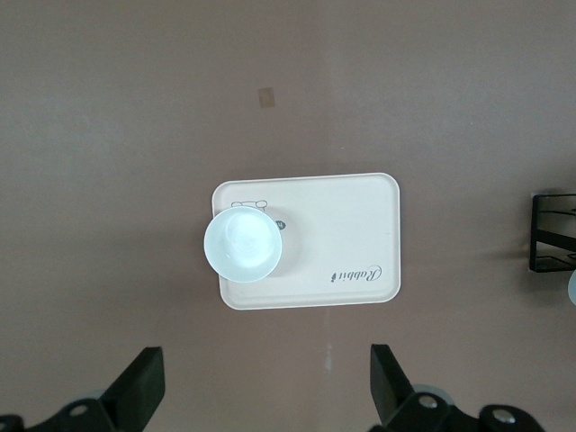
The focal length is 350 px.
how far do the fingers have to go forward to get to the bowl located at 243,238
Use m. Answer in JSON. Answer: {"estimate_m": 0.41}
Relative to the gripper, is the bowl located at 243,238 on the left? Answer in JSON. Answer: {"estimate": true}
